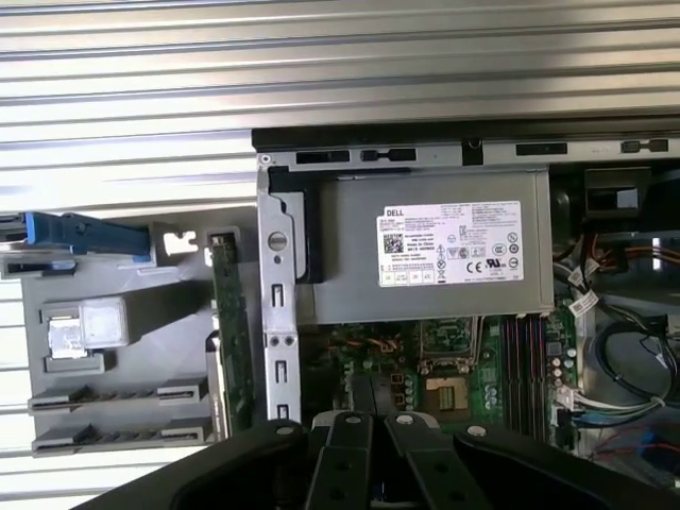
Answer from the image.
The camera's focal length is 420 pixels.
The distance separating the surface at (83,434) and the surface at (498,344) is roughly 373 mm.
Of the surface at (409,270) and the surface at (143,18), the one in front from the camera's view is the surface at (409,270).
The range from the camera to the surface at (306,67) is 375 mm.
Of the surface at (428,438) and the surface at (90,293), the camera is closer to the surface at (428,438).
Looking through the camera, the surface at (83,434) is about 364 mm away.
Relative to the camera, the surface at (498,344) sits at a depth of 368 mm.
